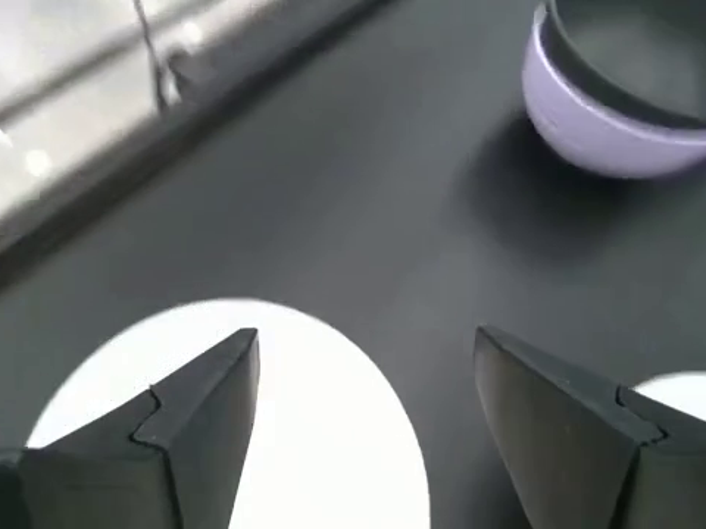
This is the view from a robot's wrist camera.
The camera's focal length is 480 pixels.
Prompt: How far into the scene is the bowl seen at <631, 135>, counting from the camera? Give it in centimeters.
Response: 30.5 cm

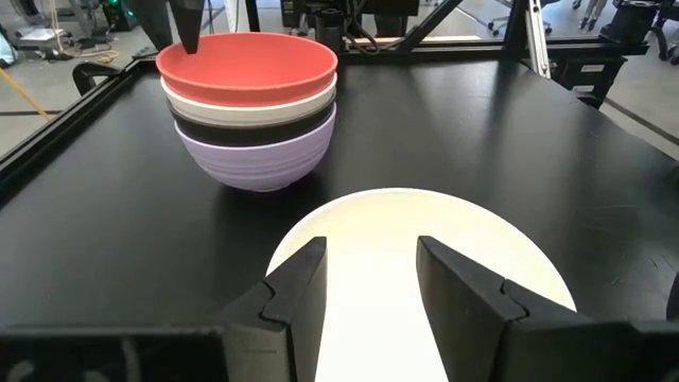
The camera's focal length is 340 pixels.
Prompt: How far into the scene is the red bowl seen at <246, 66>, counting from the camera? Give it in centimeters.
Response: 36.1 cm

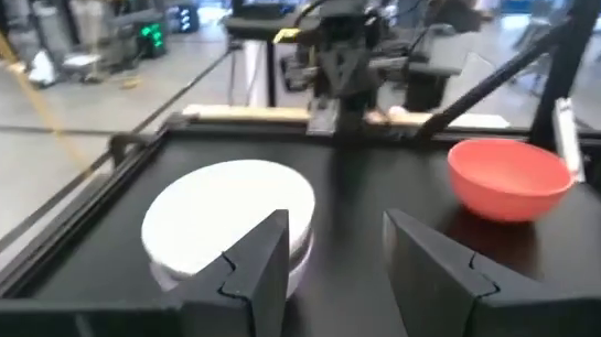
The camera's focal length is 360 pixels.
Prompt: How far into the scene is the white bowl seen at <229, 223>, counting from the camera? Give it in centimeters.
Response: 33.6 cm

